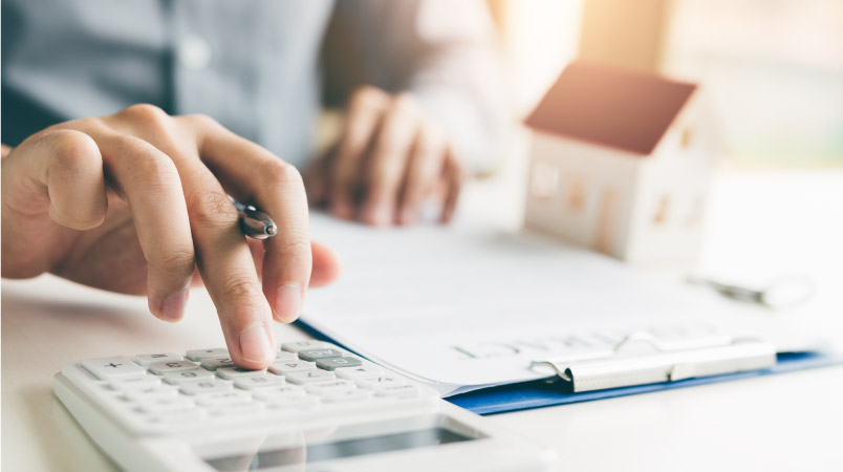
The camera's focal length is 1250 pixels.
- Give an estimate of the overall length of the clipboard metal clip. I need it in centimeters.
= 10.4
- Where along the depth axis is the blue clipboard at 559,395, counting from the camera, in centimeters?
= 51.1
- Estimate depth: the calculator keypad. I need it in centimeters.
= 45.7
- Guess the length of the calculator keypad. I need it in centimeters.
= 12.4
